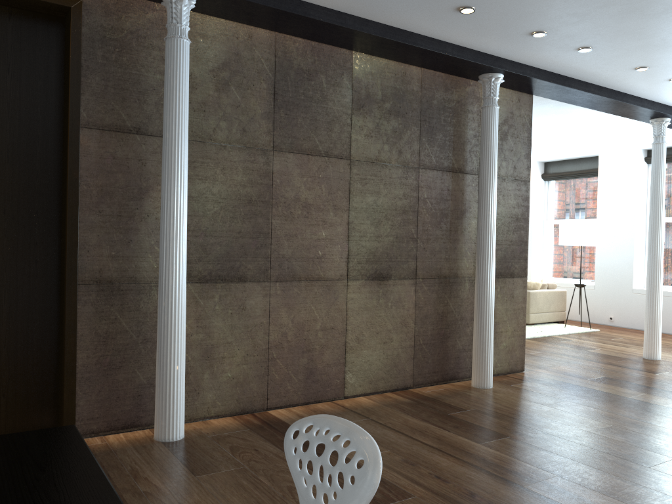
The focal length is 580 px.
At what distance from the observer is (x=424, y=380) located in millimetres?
5362

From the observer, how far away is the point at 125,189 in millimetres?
3868

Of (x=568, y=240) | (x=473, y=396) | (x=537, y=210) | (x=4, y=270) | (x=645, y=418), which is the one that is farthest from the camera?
(x=537, y=210)

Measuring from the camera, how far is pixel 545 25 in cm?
440

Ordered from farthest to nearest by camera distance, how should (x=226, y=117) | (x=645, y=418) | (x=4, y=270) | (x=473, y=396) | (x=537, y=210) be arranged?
1. (x=537, y=210)
2. (x=473, y=396)
3. (x=645, y=418)
4. (x=226, y=117)
5. (x=4, y=270)

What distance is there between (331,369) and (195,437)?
132cm

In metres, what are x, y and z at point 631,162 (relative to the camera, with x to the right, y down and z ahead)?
(4.93, -1.49, 9.70)

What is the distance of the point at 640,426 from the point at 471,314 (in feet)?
5.85

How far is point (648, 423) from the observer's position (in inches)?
174

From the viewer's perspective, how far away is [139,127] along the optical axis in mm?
3907

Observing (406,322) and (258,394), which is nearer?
(258,394)

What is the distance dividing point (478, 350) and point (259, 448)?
2.51m

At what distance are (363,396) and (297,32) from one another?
3.00m

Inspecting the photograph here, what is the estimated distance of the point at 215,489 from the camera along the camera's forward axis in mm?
3059

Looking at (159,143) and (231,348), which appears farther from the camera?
(231,348)

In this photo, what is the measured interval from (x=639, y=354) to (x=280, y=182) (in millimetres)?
5454

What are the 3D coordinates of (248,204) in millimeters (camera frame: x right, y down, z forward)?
(-656, -356, 4355)

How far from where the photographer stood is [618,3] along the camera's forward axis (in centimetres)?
398

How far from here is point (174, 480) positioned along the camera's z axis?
10.4 feet

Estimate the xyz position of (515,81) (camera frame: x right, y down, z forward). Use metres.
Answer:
(1.71, -1.63, 5.54)

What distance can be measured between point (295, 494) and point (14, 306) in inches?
86.1

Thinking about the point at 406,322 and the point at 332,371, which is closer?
the point at 332,371

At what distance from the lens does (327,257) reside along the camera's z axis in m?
4.75
